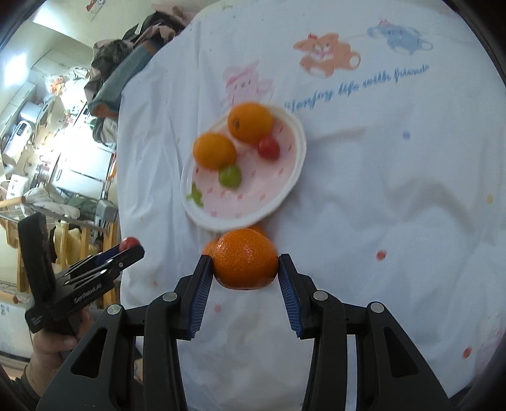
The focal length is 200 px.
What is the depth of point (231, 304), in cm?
21.7
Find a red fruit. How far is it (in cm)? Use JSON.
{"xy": [269, 150], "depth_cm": 23.3}
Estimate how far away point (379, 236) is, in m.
0.154
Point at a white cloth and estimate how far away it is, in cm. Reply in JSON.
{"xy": [403, 173], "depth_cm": 14.8}
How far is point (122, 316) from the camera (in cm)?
5.8
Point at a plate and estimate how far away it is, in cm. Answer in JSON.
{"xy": [220, 209], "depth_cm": 26.9}
